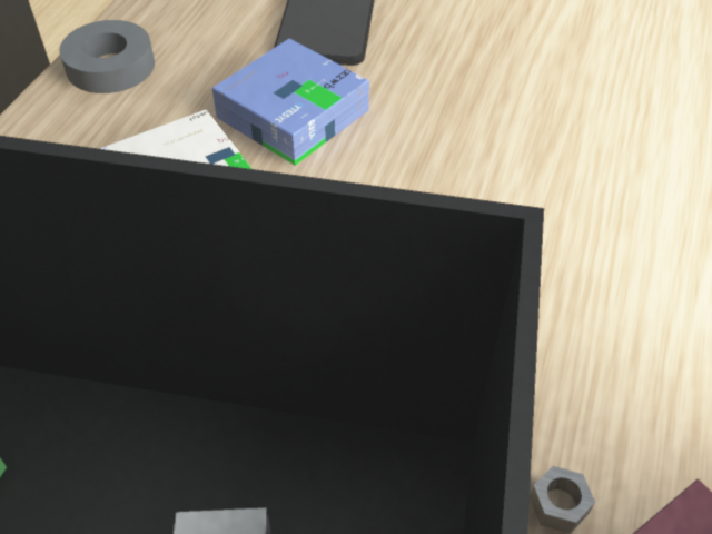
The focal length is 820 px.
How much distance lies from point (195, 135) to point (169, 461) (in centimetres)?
22.1

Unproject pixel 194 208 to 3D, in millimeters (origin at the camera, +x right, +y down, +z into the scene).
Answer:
(-63, -23, 321)

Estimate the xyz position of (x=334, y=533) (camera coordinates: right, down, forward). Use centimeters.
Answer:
(-1.0, 12.6, 38.9)

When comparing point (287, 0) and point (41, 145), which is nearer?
point (41, 145)

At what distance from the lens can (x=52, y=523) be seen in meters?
0.39

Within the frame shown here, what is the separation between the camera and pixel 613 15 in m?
0.68

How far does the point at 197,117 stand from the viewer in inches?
21.56

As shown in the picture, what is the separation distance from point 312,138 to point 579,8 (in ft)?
0.93

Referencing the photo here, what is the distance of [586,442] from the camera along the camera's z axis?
423mm

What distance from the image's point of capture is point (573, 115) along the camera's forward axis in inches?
23.33

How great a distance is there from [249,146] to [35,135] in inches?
5.91

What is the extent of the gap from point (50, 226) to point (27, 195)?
1.8 cm

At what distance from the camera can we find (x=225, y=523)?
0.35m

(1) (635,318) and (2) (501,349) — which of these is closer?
(2) (501,349)

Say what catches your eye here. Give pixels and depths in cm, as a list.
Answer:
- box (292,100): 55.8 cm
- nut (571,487): 40.0 cm

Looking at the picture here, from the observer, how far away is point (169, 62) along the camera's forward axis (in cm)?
63.0

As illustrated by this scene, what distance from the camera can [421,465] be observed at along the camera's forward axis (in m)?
0.41

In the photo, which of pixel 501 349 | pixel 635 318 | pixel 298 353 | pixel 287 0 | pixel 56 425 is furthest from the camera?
pixel 287 0
